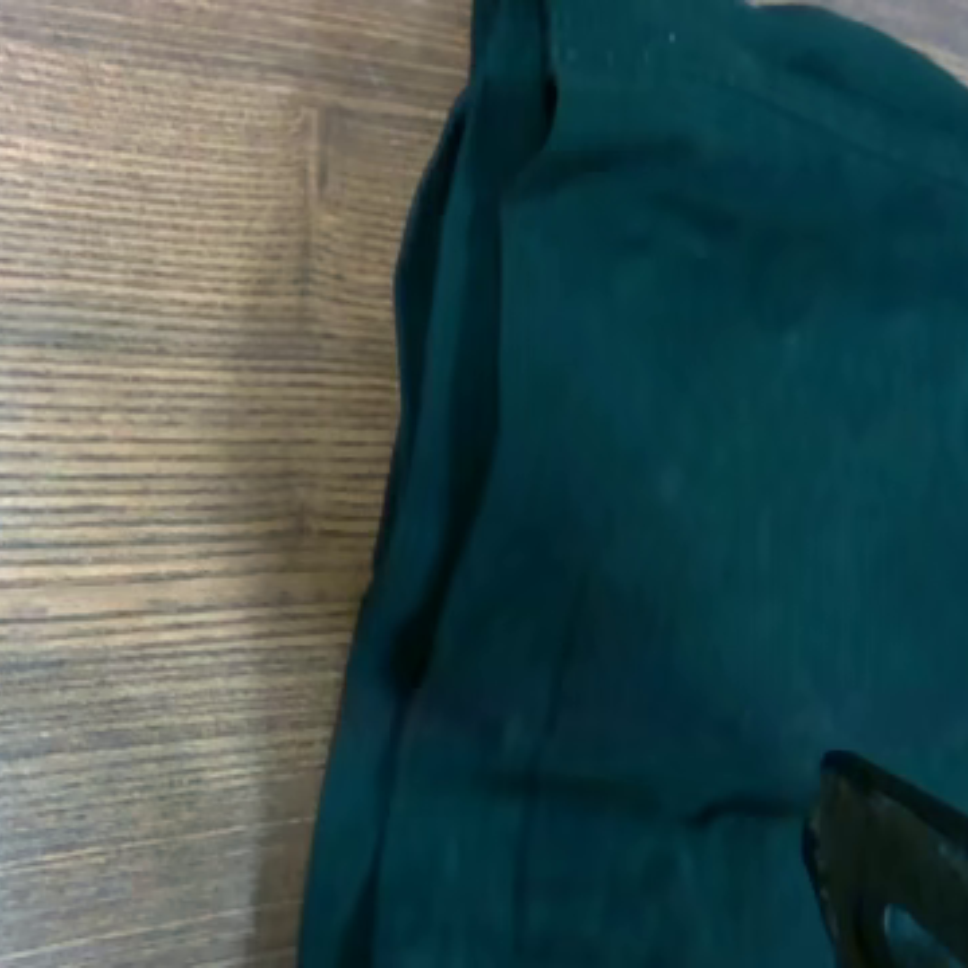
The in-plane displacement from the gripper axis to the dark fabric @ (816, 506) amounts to 103mm to the right and 25mm down.
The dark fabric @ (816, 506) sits 158mm from the gripper's fingertips.
